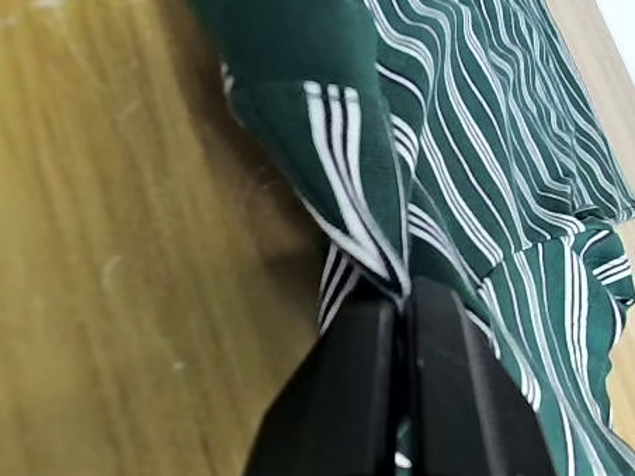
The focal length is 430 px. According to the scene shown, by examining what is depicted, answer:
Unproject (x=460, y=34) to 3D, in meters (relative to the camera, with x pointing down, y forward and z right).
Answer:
(-0.107, 0.223, 0.075)

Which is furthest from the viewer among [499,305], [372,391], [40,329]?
[499,305]

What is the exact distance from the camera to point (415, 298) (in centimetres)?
7.6

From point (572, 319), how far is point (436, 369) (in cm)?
17.7

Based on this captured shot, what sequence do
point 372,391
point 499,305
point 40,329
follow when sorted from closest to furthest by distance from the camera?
point 372,391, point 40,329, point 499,305

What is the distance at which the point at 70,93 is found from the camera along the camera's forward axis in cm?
10.6

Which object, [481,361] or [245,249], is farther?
[245,249]

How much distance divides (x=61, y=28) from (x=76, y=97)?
0.73 inches

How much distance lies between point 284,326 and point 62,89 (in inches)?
3.00

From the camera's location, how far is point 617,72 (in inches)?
20.69

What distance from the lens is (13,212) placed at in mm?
93

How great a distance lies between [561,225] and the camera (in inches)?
9.06

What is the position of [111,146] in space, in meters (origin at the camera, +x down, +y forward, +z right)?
(-0.021, 0.105, -0.047)

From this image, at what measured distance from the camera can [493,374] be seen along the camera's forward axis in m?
0.064

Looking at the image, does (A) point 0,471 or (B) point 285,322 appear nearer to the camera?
(A) point 0,471

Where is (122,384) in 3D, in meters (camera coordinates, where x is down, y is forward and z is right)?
(0.030, 0.091, -0.040)

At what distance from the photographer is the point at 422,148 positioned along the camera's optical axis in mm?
168

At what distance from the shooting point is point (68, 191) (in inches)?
3.90

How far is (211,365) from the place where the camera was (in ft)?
0.328

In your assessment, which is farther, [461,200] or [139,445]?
[461,200]

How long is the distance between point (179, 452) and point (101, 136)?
0.239ft

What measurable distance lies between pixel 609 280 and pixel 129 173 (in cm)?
26.2
